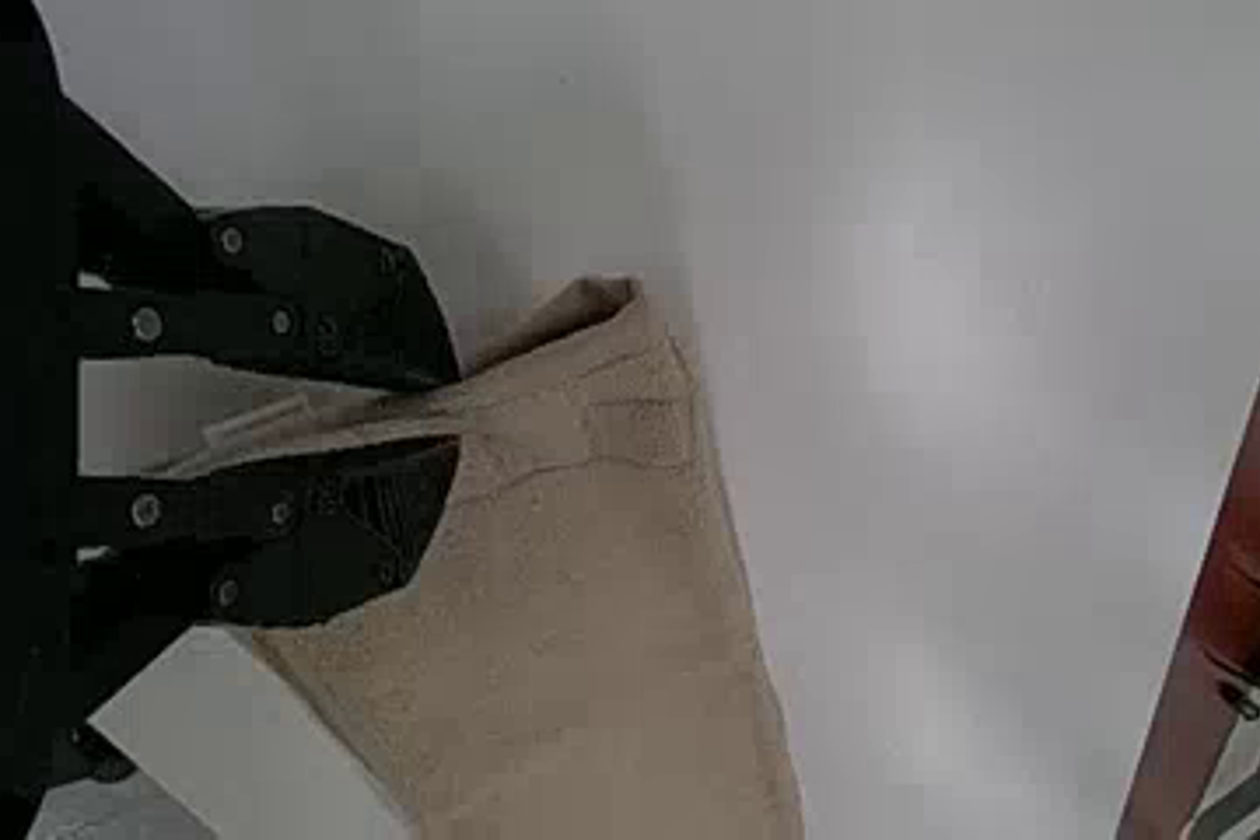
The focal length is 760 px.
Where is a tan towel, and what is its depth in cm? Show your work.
Pixel: (547, 694)
Opposite edges: (319, 710), (734, 541)
Span in the image = sqrt((734 - 319)**2 + (710 - 541)**2) = 448 px
Real span ~ 16.7 cm
Depth = focal length * real span / span in the image = 760 * 16.7 / 448 = 28.3 cm
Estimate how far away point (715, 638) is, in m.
0.348
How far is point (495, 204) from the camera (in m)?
0.217
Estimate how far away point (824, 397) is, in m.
0.312
